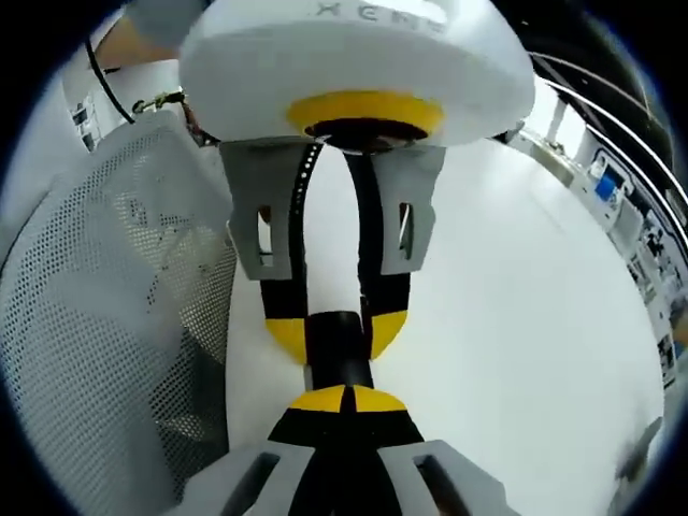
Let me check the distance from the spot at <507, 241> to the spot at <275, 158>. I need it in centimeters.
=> 30.0
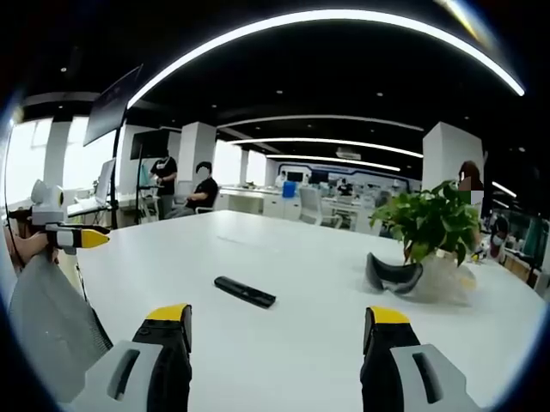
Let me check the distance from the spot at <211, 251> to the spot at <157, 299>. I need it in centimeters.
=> 30.6
